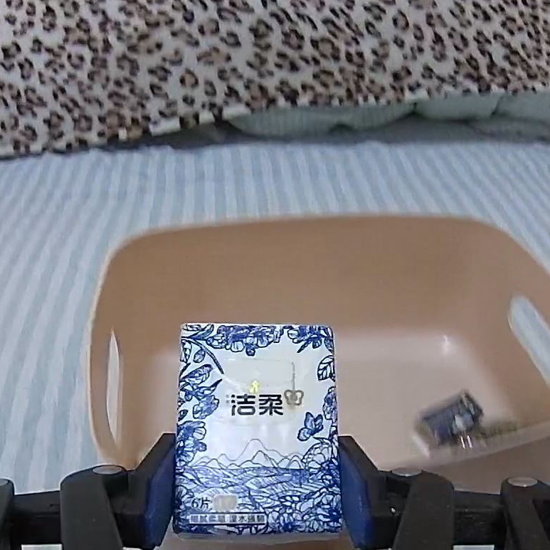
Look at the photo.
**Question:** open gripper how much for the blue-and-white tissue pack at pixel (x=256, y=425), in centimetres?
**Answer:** 4.3 centimetres or so.

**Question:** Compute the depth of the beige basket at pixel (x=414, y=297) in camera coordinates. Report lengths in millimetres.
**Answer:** 420 millimetres or so.

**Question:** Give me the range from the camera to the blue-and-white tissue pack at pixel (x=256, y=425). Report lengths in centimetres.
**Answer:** 14.1 centimetres, roughly.

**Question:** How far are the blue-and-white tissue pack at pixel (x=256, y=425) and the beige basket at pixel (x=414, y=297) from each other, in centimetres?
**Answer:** I get 31.0 centimetres.

